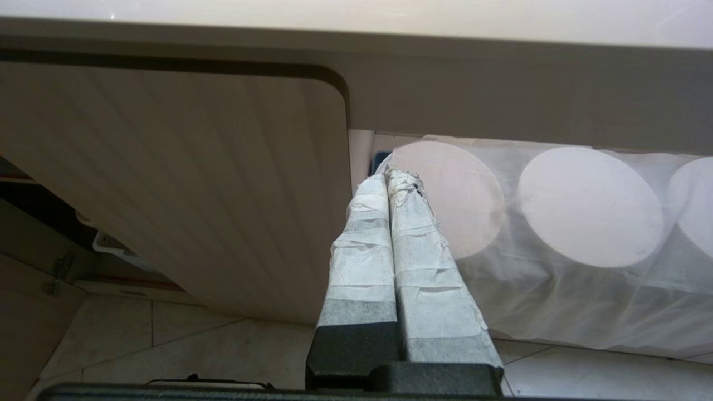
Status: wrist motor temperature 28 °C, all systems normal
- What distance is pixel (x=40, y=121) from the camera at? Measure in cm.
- approx. 32.8 centimeters
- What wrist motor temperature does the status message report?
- The status message reports a wrist motor temperature of 28 °C.
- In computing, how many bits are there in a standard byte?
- Eight bits
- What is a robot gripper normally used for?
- It is used for grasping, holding and moving objects.
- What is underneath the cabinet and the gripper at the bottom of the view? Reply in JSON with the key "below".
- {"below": "tiled floor"}
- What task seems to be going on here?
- Opening or closing a cabinet door
